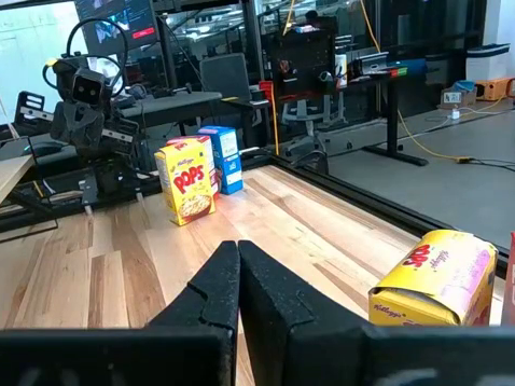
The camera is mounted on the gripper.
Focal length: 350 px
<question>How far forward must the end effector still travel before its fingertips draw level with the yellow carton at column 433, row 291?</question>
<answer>Something like 4.4 cm.</answer>
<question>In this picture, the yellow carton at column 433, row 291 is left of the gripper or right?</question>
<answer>Right, as far as I can tell.</answer>
